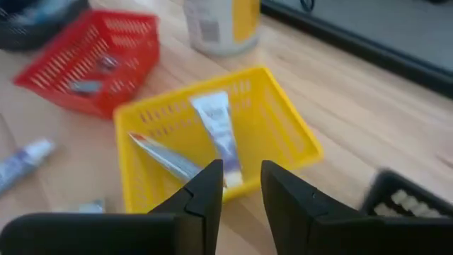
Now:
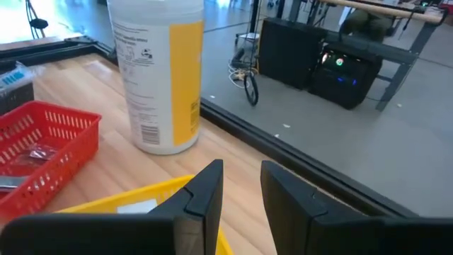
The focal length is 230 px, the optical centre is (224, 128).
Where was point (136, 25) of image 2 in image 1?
out of view
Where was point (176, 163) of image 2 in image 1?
[238, 62]
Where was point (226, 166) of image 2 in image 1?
[292, 63]
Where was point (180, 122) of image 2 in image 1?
[240, 13]
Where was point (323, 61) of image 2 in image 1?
out of view
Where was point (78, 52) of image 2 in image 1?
out of view
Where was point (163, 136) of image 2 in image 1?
[222, 33]
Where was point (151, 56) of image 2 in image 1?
out of view
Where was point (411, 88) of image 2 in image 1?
out of view
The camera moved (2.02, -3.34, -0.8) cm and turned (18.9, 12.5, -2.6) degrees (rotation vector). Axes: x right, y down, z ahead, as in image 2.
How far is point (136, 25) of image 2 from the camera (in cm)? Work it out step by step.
Match in image 1: out of view, so can't triangulate
Depth ≈ 22.9 cm
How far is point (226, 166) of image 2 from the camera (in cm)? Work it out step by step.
Match in image 1: (292, 63)
Lens distortion: small
Without the rotation = (292, 63) rotated by (-18.9, -12.5, 2.6) degrees = (239, 144)
Shift in y = 144 - 166 = -22 px
Pixels from centre = 144 - 128 = 16 px
Depth = (focal length * move down - pixels from centre * move ahead) / shift = (230 * (-3.34) - 16 * (-0.8)) / (-22) = (-768.2 - (-12.8)) / (-22) = -755.4 / (-22) = 34.3 cm
